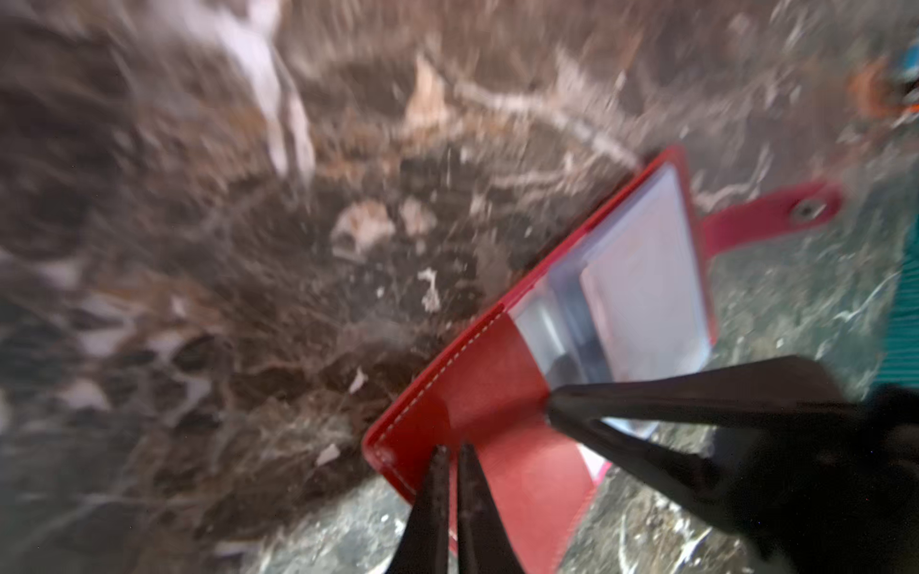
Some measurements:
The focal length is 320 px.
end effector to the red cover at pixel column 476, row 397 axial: 17 mm
